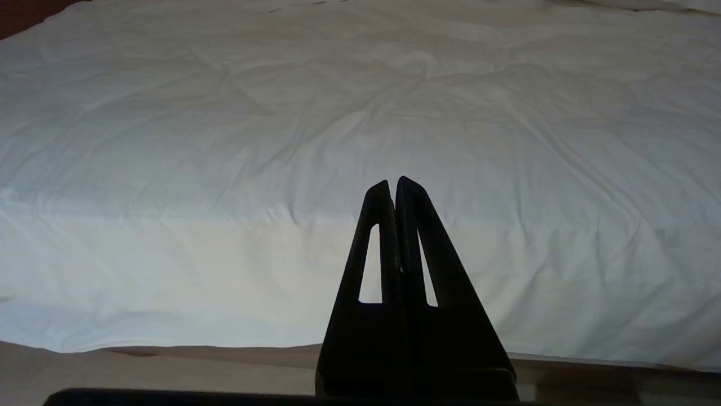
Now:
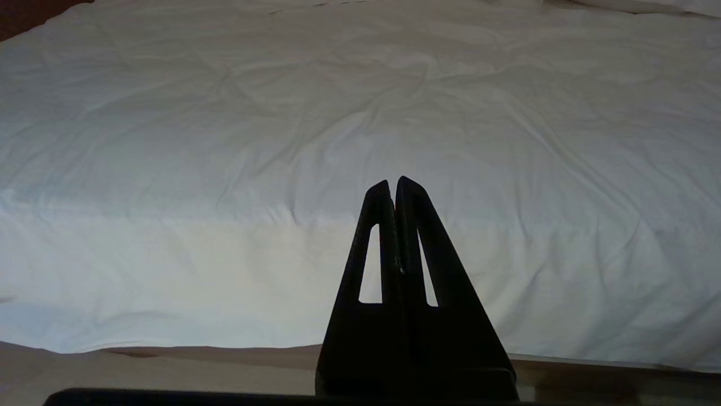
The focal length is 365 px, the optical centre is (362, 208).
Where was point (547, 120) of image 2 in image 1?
[548, 118]
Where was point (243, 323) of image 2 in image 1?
[243, 323]
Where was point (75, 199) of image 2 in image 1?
[74, 199]
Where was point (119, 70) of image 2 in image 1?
[118, 69]
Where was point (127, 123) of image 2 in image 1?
[126, 122]
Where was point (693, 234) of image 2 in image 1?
[694, 233]
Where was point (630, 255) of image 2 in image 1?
[631, 255]
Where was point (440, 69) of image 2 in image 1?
[440, 67]
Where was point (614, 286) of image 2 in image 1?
[615, 286]
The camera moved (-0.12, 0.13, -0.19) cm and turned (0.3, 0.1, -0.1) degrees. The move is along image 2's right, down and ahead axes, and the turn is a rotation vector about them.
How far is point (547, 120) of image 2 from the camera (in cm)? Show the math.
In image 1: (548, 118)
Lens distortion: small
Corrected for the turn = (548, 118) rotated by (-0.3, -0.1, 0.1) degrees = (547, 120)
Shift in x = 547 - 547 = 0 px, too small to triangulate
Depth by eye ≈ 44.6 cm
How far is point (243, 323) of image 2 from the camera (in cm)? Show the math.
In image 1: (243, 323)
Lens distortion: small
Corrected for the turn = (243, 323) rotated by (-0.3, -0.1, 0.1) degrees = (242, 325)
Shift in y = 325 - 323 = 2 px, too small to triangulate
Depth by eye ≈ 48.3 cm
